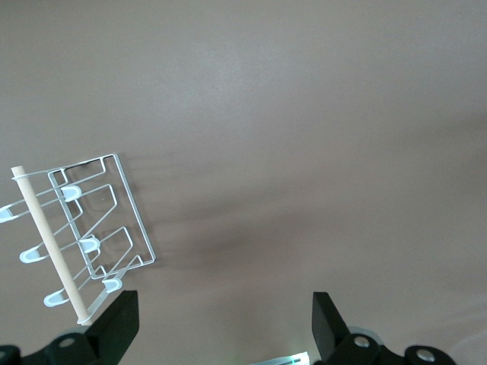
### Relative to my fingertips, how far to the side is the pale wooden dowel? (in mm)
279 mm left

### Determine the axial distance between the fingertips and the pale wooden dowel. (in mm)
Roughly 222 mm

